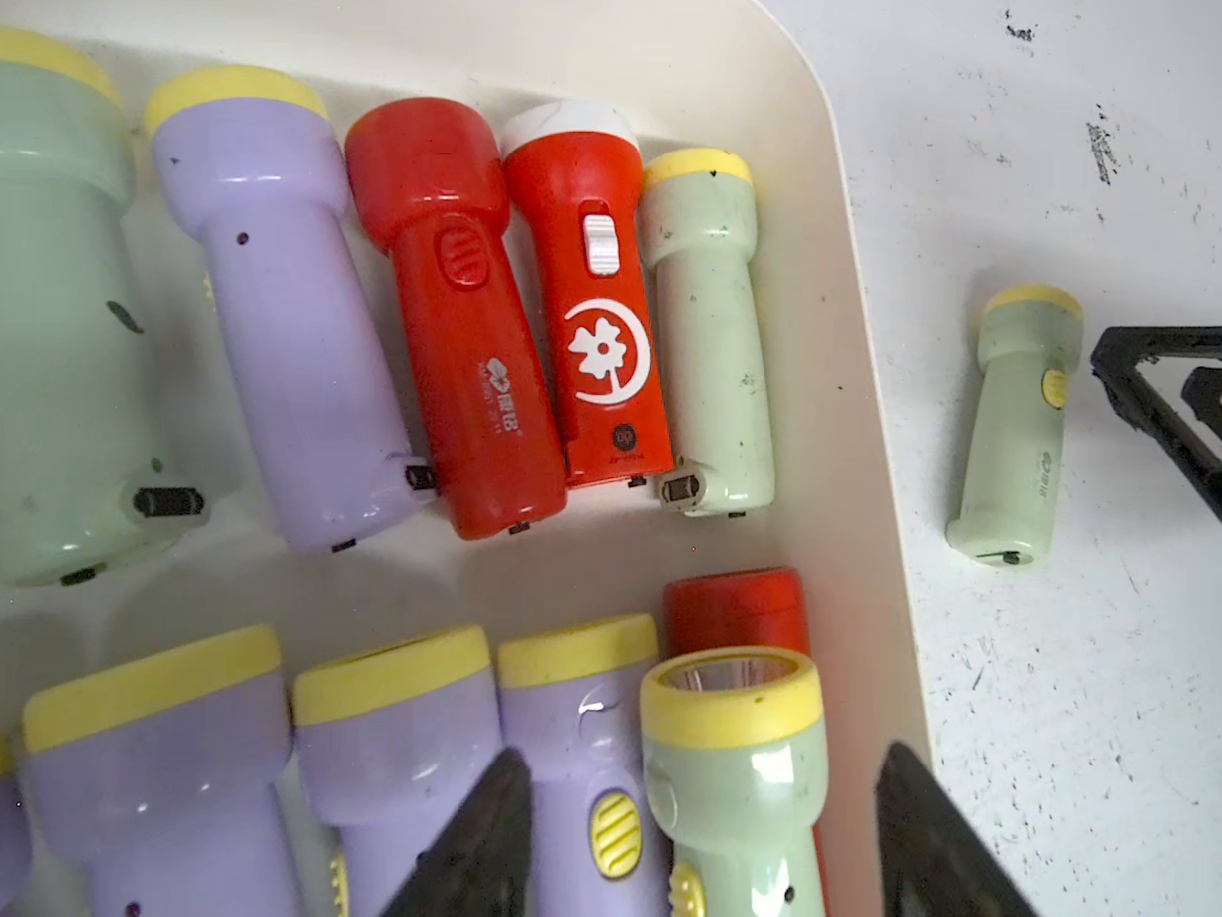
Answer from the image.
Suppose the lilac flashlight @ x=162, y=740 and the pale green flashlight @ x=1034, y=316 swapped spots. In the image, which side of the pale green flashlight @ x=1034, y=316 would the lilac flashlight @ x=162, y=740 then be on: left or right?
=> right
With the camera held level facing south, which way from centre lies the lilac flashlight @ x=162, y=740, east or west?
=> east
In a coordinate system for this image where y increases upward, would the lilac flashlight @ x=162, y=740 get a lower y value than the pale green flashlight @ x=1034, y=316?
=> yes
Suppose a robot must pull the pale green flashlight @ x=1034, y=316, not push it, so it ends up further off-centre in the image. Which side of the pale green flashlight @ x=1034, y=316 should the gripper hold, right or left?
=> right
